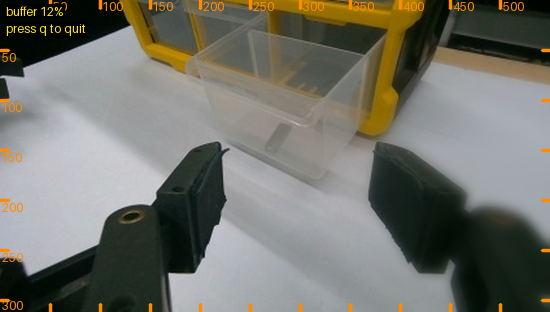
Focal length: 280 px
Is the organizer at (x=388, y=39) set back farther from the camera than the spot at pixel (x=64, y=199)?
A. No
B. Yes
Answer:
A
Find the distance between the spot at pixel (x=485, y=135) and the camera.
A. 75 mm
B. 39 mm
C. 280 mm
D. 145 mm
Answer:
C
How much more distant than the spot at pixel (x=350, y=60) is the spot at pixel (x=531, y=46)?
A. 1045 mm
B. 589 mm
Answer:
A
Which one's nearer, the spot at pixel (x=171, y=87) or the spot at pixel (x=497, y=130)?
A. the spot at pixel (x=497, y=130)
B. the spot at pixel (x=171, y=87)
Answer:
A
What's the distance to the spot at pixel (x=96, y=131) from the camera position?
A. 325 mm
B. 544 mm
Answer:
A
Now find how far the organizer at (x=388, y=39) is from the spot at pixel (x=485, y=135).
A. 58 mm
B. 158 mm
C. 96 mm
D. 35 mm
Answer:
B
